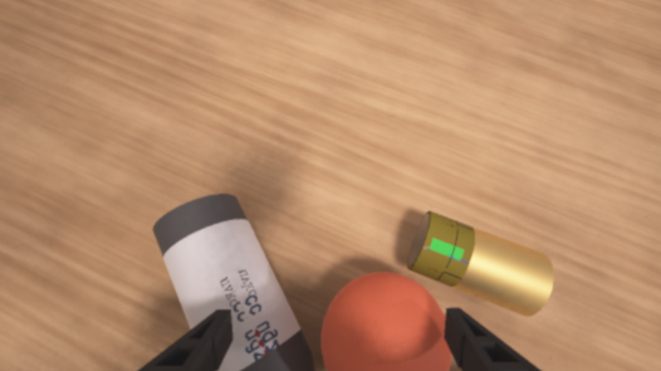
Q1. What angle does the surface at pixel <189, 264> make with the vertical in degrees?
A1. Roughly 76 degrees

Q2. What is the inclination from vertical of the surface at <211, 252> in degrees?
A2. Roughly 75 degrees

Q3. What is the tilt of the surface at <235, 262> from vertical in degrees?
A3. Roughly 55 degrees

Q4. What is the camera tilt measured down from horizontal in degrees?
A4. Roughly 73 degrees

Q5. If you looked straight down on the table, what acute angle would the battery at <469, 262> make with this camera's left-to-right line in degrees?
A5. Roughly 22 degrees

